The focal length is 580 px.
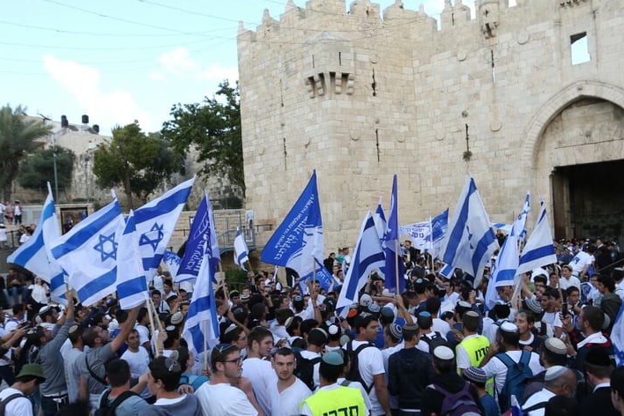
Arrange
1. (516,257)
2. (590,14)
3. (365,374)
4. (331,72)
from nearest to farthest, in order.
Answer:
(365,374), (516,257), (590,14), (331,72)

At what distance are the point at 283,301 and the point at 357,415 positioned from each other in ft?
20.2

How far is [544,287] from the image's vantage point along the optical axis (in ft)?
28.0

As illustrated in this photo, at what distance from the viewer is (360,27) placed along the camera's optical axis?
22.7 metres

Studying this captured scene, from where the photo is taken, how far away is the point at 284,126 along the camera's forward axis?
2384cm

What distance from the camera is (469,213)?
28.0ft

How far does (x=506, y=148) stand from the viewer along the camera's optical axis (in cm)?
2033

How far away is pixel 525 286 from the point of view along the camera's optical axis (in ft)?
29.1

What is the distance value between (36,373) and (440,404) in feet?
10.4

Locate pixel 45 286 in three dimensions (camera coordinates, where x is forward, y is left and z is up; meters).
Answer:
(13.57, 6.07, -1.80)

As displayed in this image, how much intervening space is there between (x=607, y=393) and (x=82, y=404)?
3.25m

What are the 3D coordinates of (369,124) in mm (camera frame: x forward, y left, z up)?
(22162, -2206, 3114)

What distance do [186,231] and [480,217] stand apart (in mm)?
16035

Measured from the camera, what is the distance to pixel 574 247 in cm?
1785

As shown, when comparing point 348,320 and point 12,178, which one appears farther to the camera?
point 12,178

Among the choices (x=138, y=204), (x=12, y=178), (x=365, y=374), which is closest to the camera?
(x=365, y=374)

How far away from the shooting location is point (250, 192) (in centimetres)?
2548

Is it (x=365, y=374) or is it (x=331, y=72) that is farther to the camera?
(x=331, y=72)

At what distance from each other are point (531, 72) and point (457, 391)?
17734mm

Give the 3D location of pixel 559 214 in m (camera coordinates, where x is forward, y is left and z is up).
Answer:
(20.80, -9.01, -0.24)

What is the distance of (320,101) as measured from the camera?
2205cm

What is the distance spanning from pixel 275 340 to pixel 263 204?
18.0 meters
